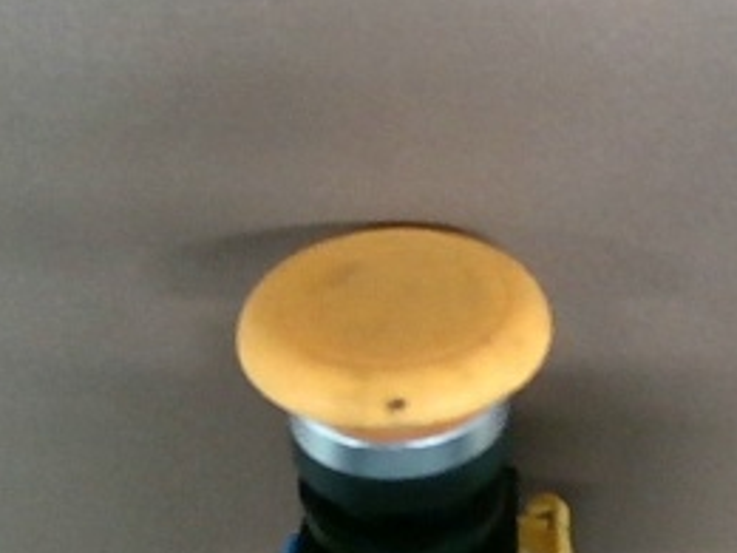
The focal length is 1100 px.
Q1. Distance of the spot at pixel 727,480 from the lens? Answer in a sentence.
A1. The distance from the camera to the spot at pixel 727,480 is 16.8 centimeters.

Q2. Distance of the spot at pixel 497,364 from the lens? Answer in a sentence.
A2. The distance from the camera to the spot at pixel 497,364 is 12.6 centimeters.

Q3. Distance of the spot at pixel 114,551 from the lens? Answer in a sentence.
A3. The distance from the camera to the spot at pixel 114,551 is 18.9 centimeters.

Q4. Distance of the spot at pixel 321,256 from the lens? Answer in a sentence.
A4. The distance from the camera to the spot at pixel 321,256 is 14.4 centimeters.

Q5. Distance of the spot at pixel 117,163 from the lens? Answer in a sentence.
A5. The distance from the camera to the spot at pixel 117,163 is 15.4 centimeters.

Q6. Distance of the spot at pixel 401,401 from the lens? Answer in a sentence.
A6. The distance from the camera to the spot at pixel 401,401 is 12.4 centimeters.

